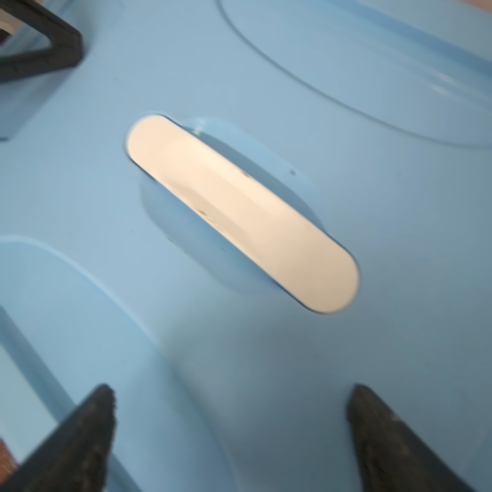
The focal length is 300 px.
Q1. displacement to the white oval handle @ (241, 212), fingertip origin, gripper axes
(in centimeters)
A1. right by 0.7 centimeters, up by 4.0 centimeters, forward by 4.4 centimeters

